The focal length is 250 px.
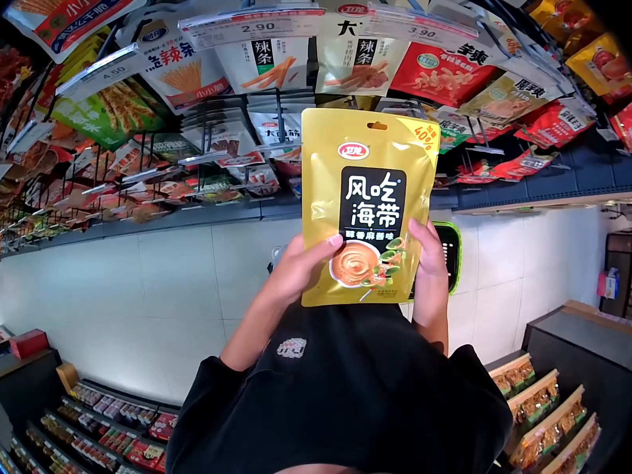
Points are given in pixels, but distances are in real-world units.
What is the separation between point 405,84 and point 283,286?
428 mm

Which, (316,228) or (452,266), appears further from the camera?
(452,266)

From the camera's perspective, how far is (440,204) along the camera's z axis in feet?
4.868

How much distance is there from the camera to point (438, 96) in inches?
15.66

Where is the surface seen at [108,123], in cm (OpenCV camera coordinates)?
(-36.3, -20.9, 28.0)

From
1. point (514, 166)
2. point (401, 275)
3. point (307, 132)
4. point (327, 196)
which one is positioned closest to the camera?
point (307, 132)

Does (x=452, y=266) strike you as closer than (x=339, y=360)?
No

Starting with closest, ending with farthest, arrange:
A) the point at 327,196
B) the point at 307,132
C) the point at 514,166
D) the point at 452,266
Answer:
the point at 307,132, the point at 327,196, the point at 514,166, the point at 452,266

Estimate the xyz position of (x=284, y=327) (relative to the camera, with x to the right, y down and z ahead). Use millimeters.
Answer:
(-47, 138, 353)

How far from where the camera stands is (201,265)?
4.251 ft

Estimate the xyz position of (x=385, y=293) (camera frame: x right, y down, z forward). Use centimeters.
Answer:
(10.4, 8.3, 34.9)

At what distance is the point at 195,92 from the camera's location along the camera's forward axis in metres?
0.340

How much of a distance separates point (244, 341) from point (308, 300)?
11.9 cm

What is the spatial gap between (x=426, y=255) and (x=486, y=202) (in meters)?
1.132

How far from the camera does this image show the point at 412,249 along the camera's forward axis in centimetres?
32.0

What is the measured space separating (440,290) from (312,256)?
218 mm

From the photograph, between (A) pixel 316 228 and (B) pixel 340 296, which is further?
(B) pixel 340 296

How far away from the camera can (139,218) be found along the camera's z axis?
3.362 ft

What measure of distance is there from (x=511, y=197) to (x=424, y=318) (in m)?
0.987

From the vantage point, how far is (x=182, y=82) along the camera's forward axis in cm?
30.0

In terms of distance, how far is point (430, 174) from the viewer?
0.281m

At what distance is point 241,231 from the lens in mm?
1262

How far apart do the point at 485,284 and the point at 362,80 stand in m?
1.788
